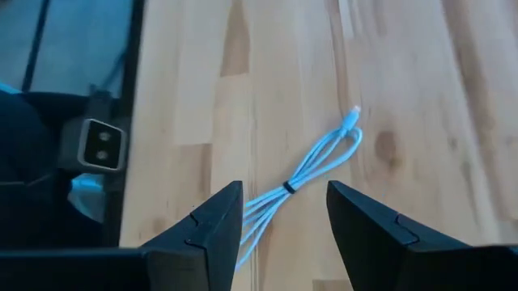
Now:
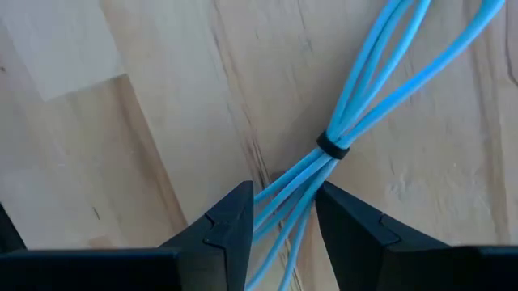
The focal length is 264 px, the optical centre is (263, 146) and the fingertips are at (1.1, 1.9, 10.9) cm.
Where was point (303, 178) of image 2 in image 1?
[270, 198]
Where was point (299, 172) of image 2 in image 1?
[269, 195]
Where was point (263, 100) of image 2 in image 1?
[264, 166]
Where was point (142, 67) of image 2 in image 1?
[219, 142]
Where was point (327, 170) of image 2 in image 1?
[284, 197]
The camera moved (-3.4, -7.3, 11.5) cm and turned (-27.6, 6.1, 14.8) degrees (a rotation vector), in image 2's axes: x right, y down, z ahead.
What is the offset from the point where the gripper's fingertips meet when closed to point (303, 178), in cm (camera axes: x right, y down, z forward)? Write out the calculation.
In image 1: (270, 198)
Lens distortion: small
Without the rotation = (270, 198) rotated by (27.6, -6.1, -14.8) degrees = (238, 69)
Shift in y = 69 - 178 = -109 px
Pixels from centre = 69 - 146 = -77 px
Depth = (focal length * move down - pixels from centre * move ahead) / shift = (264 * (-7.3) - (-77) * 11.5) / (-109) = (-1927.2 - (-885.5)) / (-109) = -1041.7 / (-109) = 9.6 cm
Right of the camera = (x - centre x) * depth / focal length = (303 - 263) * 9.6 / 264 = 1.5 cm
Down from the camera = (y - centre y) * depth / focal length = (178 - 146) * 9.6 / 264 = 1.2 cm
From the fingertips = (right, down, depth) - fingertips = (1.5, 1.2, 9.6) - (1.1, 1.9, 10.9) = (0.4, -0.7, -1.3) cm
Between the fingers? maybe
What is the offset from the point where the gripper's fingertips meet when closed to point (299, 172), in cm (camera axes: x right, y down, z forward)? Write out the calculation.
In image 1: (269, 195)
Lens distortion: small
Without the rotation = (269, 195) rotated by (27.6, -6.1, -14.8) degrees = (236, 67)
Shift in y = 67 - 172 = -105 px
Pixels from centre = 67 - 146 = -79 px
Depth = (focal length * move down - pixels from centre * move ahead) / shift = (264 * (-7.3) - (-79) * 11.5) / (-105) = (-1927.2 - (-908.5)) / (-105) = -1018.7 / (-105) = 9.7 cm
Right of the camera = (x - centre x) * depth / focal length = (299 - 263) * 9.7 / 264 = 1.3 cm
Down from the camera = (y - centre y) * depth / focal length = (172 - 146) * 9.7 / 264 = 1.0 cm
From the fingertips = (right, down, depth) - fingertips = (1.3, 1.0, 9.7) - (1.1, 1.9, 10.9) = (0.2, -0.9, -1.2) cm
Between the fingers? maybe
